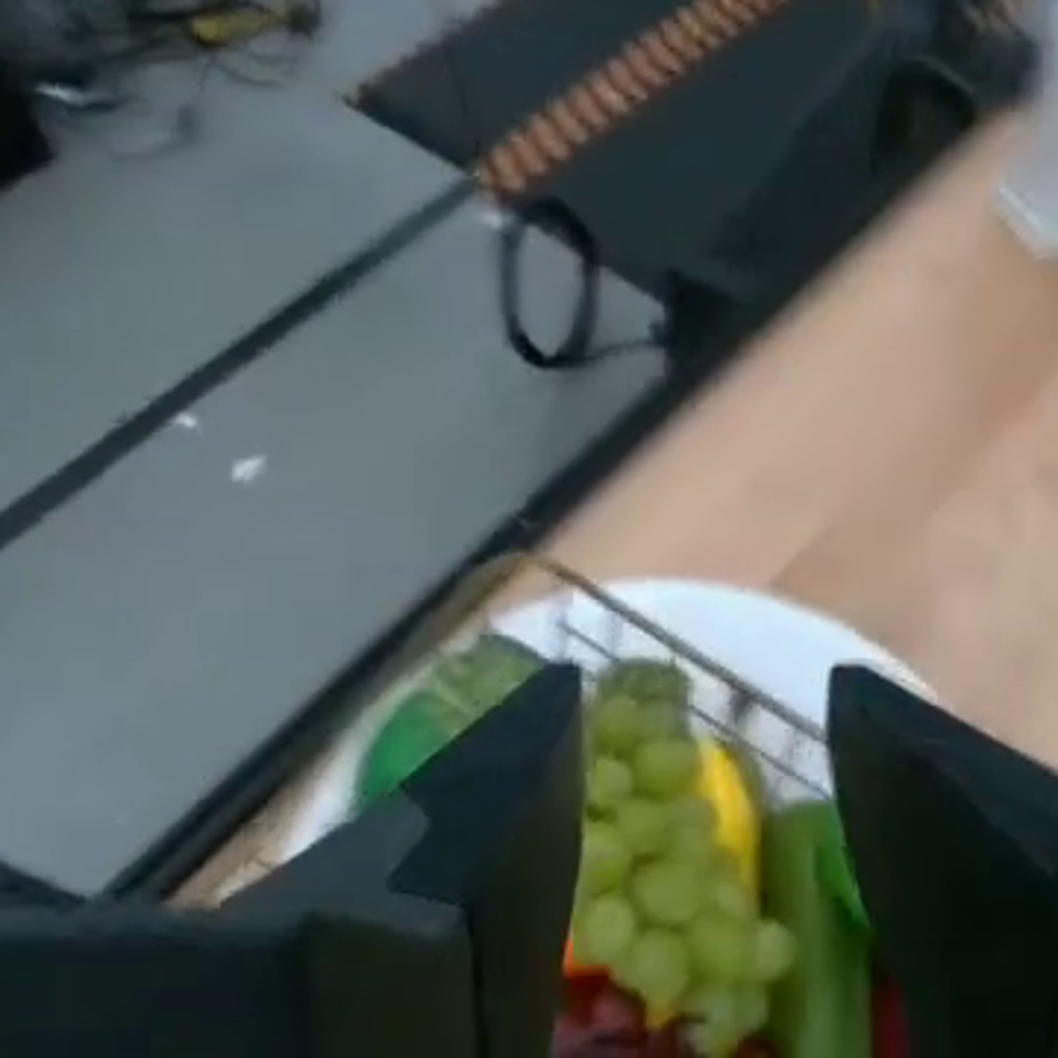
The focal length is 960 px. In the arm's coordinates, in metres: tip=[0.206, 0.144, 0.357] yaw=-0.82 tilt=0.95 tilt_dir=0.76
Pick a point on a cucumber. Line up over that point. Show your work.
Cucumber: pixel (818, 997)
Where the gripper would land: (682, 1003)
Error right in the picture ≈ 0.044 m
Error up in the picture ≈ 0.004 m
Picture right, in the arm's axes = (cos(yaw), sin(yaw)) = (cos(-0.82), sin(-0.82)) = (0.682, -0.731)
Picture up, in the arm's axes = (-sin(yaw), cos(yaw)) = (0.731, 0.682)
Move = error right × picture right + error up × picture up = 0.044 × (0.682, -0.731) + 0.004 × (0.731, 0.682) = (0.033, -0.029) m
New position = tip + move = (0.206, 0.144) + (0.033, -0.029) = (0.239, 0.115) m
Distance to move = √(0.033² + (-0.029)²) = 0.044 m
Lined up before the move (within 0.02 m)? 0.044 ≥ 0.02, so no
